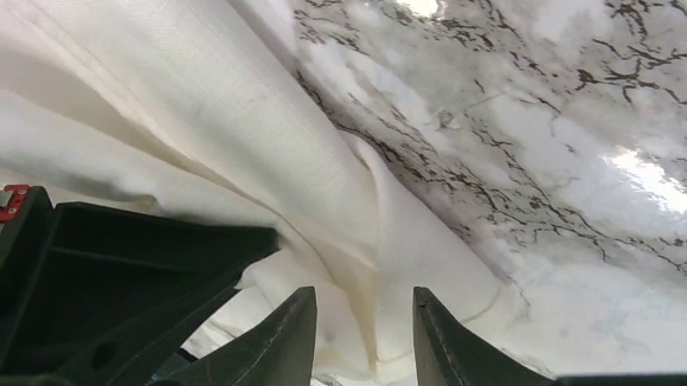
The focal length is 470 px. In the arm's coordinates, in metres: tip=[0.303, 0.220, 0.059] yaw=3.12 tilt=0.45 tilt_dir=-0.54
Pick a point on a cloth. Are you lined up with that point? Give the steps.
Cloth: at (148, 103)
Where the gripper would land: (391, 253)
Offset right in the image ≈ -0.104 m
Offset up in the image ≈ 0.039 m
Image right, in the arm's axes = (cos(yaw), sin(yaw)) = (cos(3.12), sin(3.12)) = (-1.000, 0.022)
Image up, in the arm's axes = (-sin(yaw), cos(yaw)) = (-0.022, -1.000)
Move = offset right · image right + offset up · image up = -0.104 · (-1.000, 0.022) + 0.039 · (-0.022, -1.000) = (0.103, -0.041) m
New position = tip + move = (0.303, 0.220) + (0.103, -0.041) = (0.406, 0.179) m
Length of the move = √(0.103² + (-0.041)²) = 0.111 m
Lined up (within 0.02 m)? 0.111 ≥ 0.02, so no
